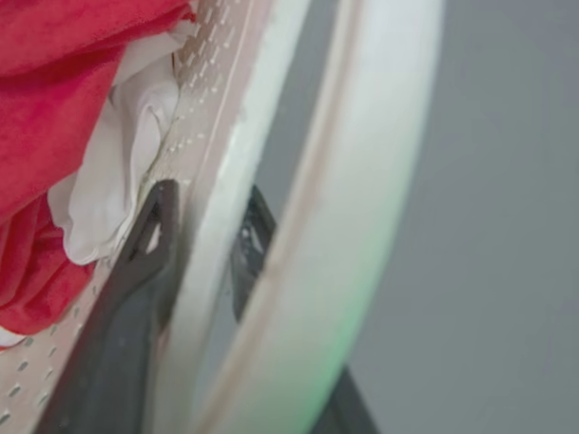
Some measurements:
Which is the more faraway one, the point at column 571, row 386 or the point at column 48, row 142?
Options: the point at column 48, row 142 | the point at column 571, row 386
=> the point at column 571, row 386
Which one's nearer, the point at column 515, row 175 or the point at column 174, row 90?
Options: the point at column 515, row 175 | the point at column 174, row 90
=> the point at column 174, row 90
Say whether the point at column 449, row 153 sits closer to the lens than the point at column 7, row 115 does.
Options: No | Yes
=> No
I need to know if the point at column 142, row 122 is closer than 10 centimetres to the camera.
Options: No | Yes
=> No
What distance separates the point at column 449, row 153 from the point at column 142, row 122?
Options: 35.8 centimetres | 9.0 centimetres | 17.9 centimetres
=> 35.8 centimetres
